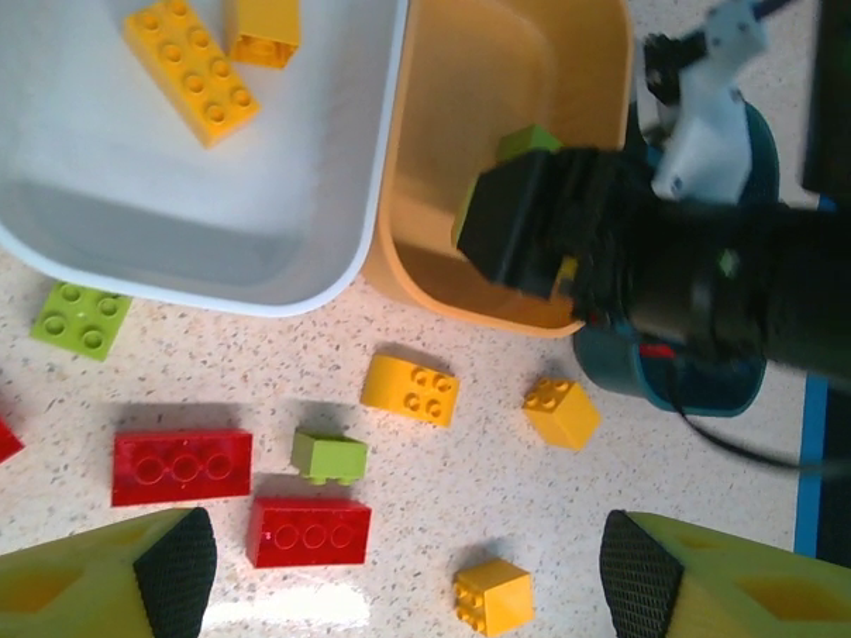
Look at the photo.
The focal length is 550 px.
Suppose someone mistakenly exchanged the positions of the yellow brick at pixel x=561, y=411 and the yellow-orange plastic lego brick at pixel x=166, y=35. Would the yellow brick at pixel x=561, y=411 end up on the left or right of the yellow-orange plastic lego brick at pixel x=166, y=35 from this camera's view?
left
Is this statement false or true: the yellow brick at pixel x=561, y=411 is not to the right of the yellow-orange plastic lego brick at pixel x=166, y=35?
false
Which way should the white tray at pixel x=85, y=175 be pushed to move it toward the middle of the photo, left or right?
right
